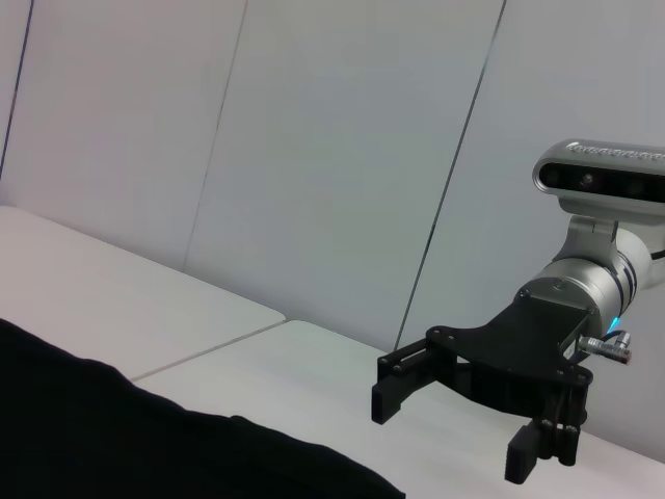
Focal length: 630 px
Report the depth value at point (121, 219). Roughly is fine. Don't use digits.
Answer: One hundred ten centimetres.
How far away from the viewer does point (380, 178) sit? Roughly is fine. Don't use digits.
Answer: Ninety-five centimetres.
How much more distant than point (155, 442) is point (160, 66)? Roughly is fine. Don't use digits.
Answer: Fifty-three centimetres.
Give me the depth of point (636, 314). Roughly is fine. Don't use digits.
Answer: Eighty-five centimetres.
